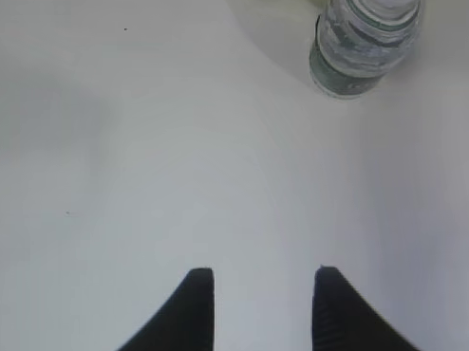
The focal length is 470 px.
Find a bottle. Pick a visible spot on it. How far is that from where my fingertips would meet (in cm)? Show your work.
Where the fingertips would meet: pixel (264, 316), depth ≈ 12.0 cm
Bottle: pixel (368, 24), depth ≈ 25.2 cm
Forward = object depth - fingertip depth = 25.2 - 12.0 = 13.2 cm
Right of the fingertips ≈ 5.9 cm
Down from the fingertips ≈ -11.8 cm
Distance = √(forward² + right² + down²) = √(13.2² + 5.9² + (-11.8)²) = 18.7 cm
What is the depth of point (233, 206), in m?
0.391
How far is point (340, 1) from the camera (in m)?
0.264
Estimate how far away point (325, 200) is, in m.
0.387
